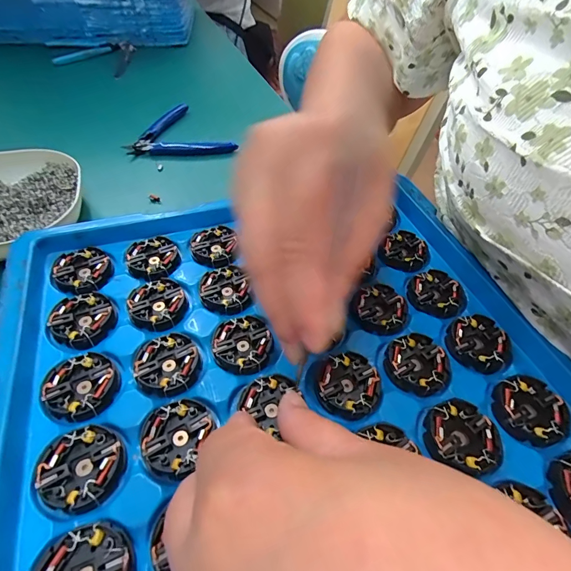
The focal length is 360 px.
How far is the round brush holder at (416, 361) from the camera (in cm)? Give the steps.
Edge pixels: (383, 365), (449, 365)
Actual size ≈ 3.4 cm
Apparent size = 449 - 383 = 66 px
Distance from the camera = focal length · actual size / apparent size = 360 · 3.4 / 66 = 18.5 cm
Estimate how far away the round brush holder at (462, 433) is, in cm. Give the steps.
Edge pixels: (423, 438), (500, 438)
Actual size ≈ 3.5 cm
Apparent size = 500 - 423 = 77 px
Distance from the camera = focal length · actual size / apparent size = 360 · 3.5 / 77 = 16.4 cm
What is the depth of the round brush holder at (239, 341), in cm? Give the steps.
Edge pixels: (211, 344), (274, 344)
Actual size ≈ 3.3 cm
Apparent size = 274 - 211 = 63 px
Distance from the camera = focal length · actual size / apparent size = 360 · 3.3 / 63 = 18.9 cm
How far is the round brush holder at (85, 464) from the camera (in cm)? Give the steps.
Edge pixels: (34, 470), (125, 470)
Actual size ≈ 3.7 cm
Apparent size = 125 - 34 = 91 px
Distance from the camera = focal length · actual size / apparent size = 360 · 3.7 / 91 = 14.6 cm
